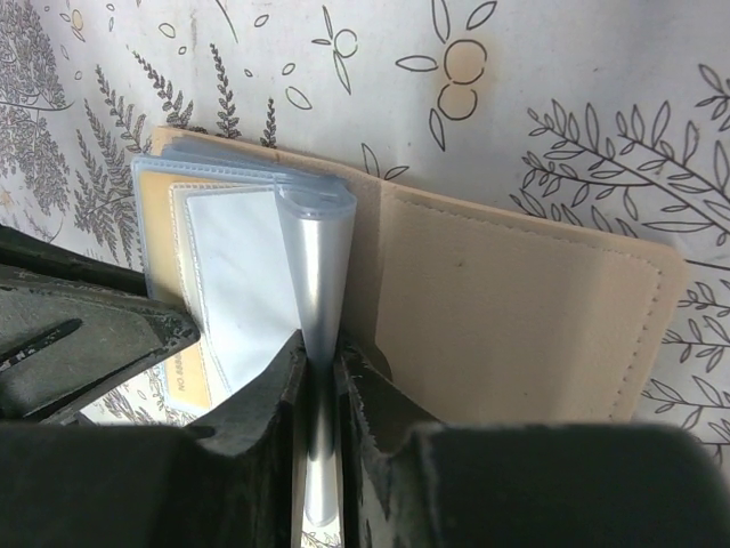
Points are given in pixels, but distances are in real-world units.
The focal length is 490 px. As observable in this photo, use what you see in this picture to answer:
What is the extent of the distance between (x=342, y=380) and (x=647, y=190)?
2.78 inches

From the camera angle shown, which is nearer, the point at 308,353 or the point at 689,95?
the point at 689,95

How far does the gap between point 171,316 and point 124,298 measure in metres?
0.01

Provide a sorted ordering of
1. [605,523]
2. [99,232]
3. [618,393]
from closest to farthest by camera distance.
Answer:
1. [605,523]
2. [618,393]
3. [99,232]

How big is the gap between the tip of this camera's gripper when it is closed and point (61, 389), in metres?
0.09

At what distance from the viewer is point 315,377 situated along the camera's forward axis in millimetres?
134

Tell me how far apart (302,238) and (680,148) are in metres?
0.08

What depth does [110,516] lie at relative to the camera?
0.03 metres

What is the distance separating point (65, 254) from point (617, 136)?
0.561ft

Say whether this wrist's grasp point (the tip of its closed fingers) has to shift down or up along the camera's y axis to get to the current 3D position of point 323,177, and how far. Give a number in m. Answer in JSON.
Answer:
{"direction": "up", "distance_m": 0.046}

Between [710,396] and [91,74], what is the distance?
0.22m

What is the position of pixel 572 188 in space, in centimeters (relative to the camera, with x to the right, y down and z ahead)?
(4.1, -1.7, 10.2)

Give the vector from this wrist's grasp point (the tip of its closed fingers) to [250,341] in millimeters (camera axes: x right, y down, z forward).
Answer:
(-25, 2, 12)

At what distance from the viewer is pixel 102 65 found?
0.600ft

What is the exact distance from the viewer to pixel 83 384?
155 millimetres

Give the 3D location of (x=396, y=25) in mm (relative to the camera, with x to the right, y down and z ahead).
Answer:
(7, -56, 112)

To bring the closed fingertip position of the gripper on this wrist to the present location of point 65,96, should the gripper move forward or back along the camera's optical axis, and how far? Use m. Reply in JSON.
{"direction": "forward", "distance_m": 0.058}

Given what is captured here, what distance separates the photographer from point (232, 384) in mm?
174

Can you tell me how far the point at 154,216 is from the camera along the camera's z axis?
147 millimetres

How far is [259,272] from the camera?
147mm

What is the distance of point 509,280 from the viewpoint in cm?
11.4

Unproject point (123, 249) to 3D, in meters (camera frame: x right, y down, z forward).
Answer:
(-0.111, -0.011, 0.218)

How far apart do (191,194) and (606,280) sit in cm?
11.0

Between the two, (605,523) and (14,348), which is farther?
(14,348)

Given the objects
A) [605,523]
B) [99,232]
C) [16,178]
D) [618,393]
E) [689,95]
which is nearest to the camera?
[605,523]

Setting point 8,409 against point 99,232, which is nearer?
point 8,409

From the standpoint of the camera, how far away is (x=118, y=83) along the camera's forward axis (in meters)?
0.18
